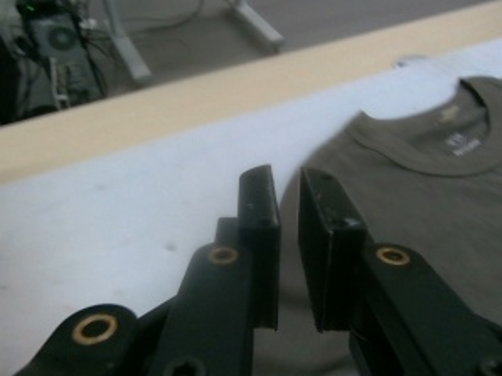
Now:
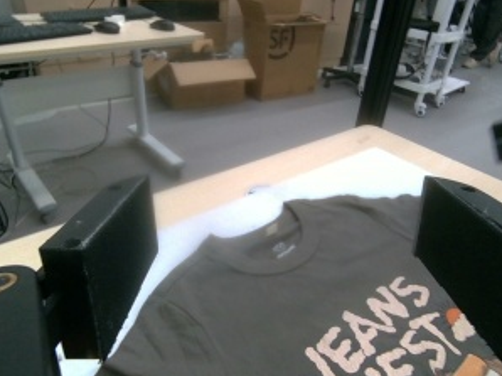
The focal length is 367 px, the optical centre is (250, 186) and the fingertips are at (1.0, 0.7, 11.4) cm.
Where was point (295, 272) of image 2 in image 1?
[484, 177]
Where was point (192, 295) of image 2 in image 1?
[341, 191]
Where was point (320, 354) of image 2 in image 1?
out of view
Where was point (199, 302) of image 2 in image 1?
[351, 201]
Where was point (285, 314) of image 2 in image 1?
[474, 234]
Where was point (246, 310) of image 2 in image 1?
[416, 219]
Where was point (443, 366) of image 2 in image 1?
out of view
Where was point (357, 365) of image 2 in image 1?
out of view
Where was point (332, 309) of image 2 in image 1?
out of view
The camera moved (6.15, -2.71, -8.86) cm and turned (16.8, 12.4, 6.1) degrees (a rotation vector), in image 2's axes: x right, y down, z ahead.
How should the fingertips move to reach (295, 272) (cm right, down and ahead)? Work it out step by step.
Same point in image 1: (484, 177)
Lens distortion: small
Without the rotation = (484, 177) rotated by (-16.8, -12.4, -6.1) degrees = (392, 263)
Disparity in x = 392 - 295 = 97 px
Pixels from centre = 392 - 250 = 142 px
Depth = (focal length · move right - pixels from centre · move ahead) / disparity = (367 · 6.15 - 142 · (-8.86)) / 97 = (2257.05 - (-1258.12)) / 97 = 3515.17 / 97 = 36.2 cm
Right of the camera = (x - centre x) · depth / focal length = (295 - 250) · 36.2 / 367 = 4.4 cm
Down from the camera = (y - centre y) · depth / focal length = (272 - 186) · 36.2 / 367 = 8.5 cm
Offset = (right, down, depth) - fingertips = (4.4, 8.5, 36.2) - (1.0, 0.7, 11.4) = (3.4, 7.8, 24.8) cm
Would the fingertips close on that exact spot? no
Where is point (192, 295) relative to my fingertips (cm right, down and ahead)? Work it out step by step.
Same point in image 1: (341, 191)
Lens distortion: small
Without the rotation = (341, 191) rotated by (-16.8, -12.4, -6.1) degrees = (267, 295)
Disparity in x = 267 - 192 = 75 px
Pixels from centre = 267 - 250 = 17 px
Depth = (focal length · move right - pixels from centre · move ahead) / disparity = (367 · 6.15 - 17 · (-8.86)) / 75 = (2257.05 - (-150.62)) / 75 = 2407.67 / 75 = 32.1 cm
Right of the camera = (x - centre x) · depth / focal length = (192 - 250) · 32.1 / 367 = -5.1 cm
Down from the camera = (y - centre y) · depth / focal length = (295 - 186) · 32.1 / 367 = 9.5 cm
Offset = (right, down, depth) - fingertips = (-5.1, 9.5, 32.1) - (1.0, 0.7, 11.4) = (-6.1, 8.8, 20.7) cm
Would the fingertips close on that exact spot? no
